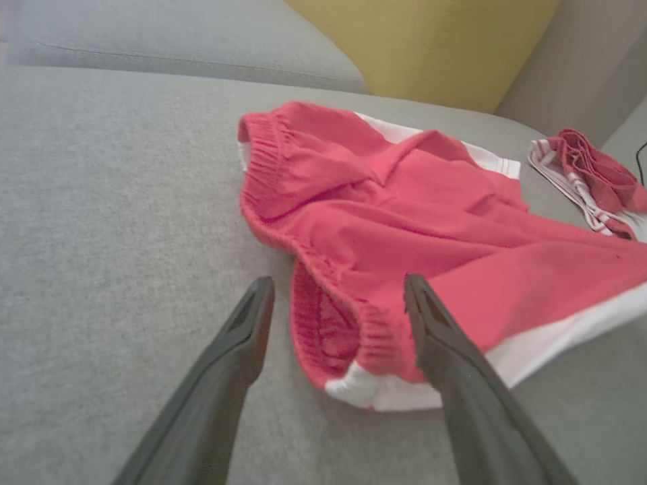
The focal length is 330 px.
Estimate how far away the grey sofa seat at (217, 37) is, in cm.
52.4
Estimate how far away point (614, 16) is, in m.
0.58
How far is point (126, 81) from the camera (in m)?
0.28
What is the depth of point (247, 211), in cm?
15.3
